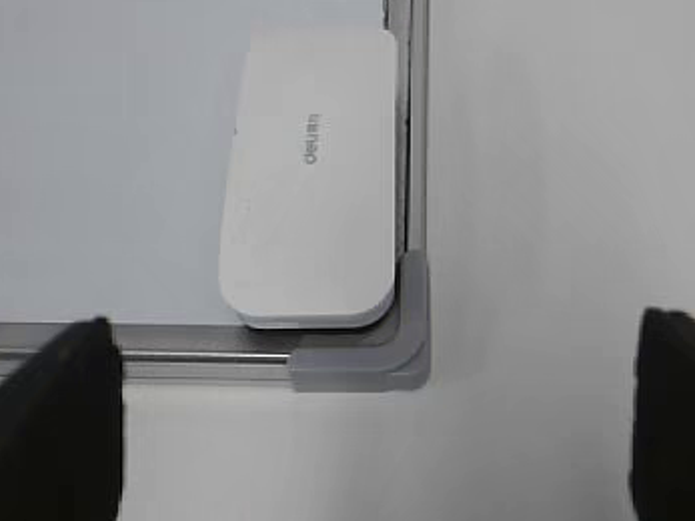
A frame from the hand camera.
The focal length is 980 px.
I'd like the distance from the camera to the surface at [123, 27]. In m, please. Roughly 0.435 m
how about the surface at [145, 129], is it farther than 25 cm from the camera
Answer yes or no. Yes
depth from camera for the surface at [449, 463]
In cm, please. Roughly 33.3 cm
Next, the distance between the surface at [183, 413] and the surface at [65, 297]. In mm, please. Roughly 65 mm
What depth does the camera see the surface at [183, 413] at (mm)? Roughly 347 mm
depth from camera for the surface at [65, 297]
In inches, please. Roughly 14.5 in
